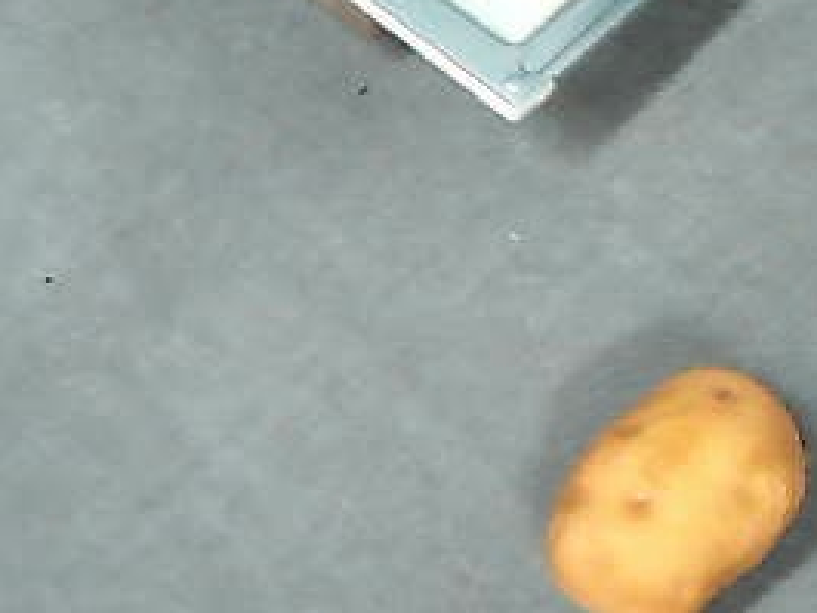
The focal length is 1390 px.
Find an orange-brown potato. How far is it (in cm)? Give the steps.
Position in the image: (685, 491)
Opposite edges: (577, 600), (779, 397)
Size in pixels = sqrt((779 - 577)^2 + (600 - 397)^2) = 286 px
Real size ≈ 9.0 cm
Distance from the camera = focal length * real size / size in pixels = 1390 * 9.0 / 286 = 43.7 cm
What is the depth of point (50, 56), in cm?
58.0
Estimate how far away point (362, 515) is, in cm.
48.8
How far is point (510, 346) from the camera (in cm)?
50.3
